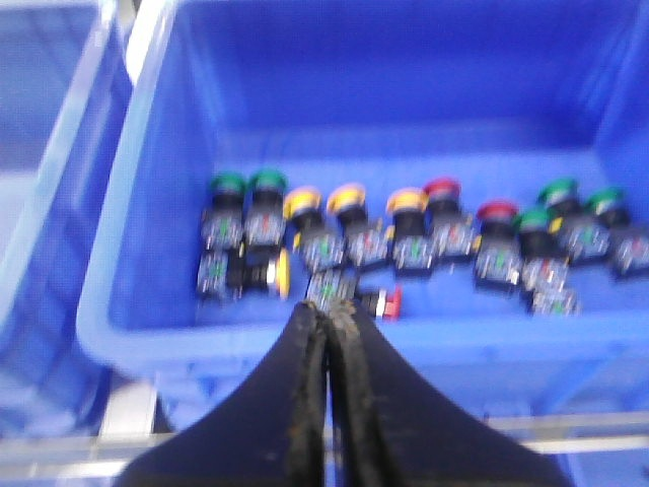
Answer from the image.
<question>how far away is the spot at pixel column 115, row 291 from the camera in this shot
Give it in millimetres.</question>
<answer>The distance from the camera to the spot at pixel column 115, row 291 is 269 mm.</answer>
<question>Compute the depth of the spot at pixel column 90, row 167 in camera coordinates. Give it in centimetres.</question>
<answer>From where the picture was taken, the spot at pixel column 90, row 167 is about 34.2 cm away.</answer>
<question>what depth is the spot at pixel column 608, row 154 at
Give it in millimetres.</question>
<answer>The spot at pixel column 608, row 154 appears at a camera distance of 497 mm.</answer>
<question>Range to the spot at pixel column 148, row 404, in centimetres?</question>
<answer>From the lens, the spot at pixel column 148, row 404 is about 36.9 cm away.</answer>
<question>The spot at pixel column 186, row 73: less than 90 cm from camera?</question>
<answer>Yep.</answer>
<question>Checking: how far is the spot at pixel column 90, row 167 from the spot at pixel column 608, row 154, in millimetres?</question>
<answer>Going straight from the spot at pixel column 90, row 167 to the spot at pixel column 608, row 154 covers 469 mm.</answer>
